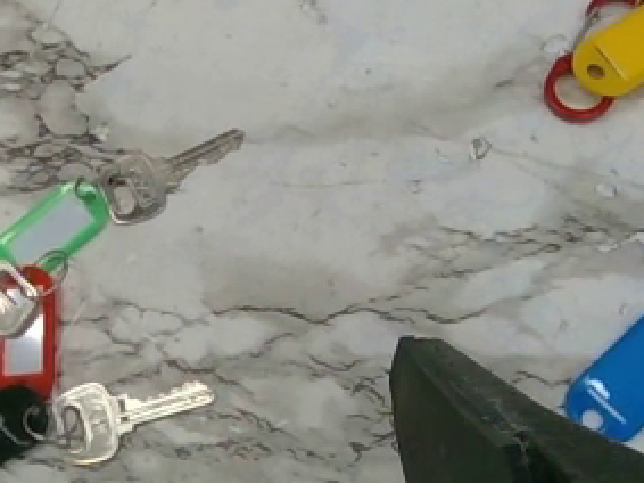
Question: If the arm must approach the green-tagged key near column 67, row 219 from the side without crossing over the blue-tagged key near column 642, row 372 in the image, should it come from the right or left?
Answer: left

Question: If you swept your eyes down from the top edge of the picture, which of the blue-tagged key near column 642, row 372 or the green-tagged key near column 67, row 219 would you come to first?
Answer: the green-tagged key

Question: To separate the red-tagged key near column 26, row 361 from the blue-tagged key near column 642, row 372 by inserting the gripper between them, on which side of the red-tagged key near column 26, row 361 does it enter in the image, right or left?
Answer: right

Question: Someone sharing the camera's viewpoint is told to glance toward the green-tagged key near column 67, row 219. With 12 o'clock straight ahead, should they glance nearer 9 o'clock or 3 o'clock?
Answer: 9 o'clock

